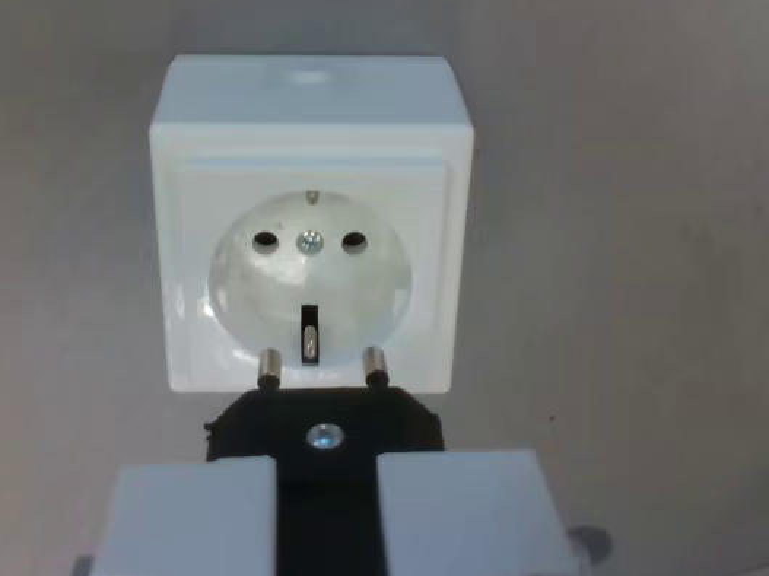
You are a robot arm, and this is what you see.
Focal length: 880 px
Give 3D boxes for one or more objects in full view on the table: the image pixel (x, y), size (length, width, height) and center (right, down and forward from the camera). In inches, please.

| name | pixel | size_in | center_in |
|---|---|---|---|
| white power socket | [312, 210] | [2.3, 2.3, 2.0] | [-0.6, -0.7, 7.6] |

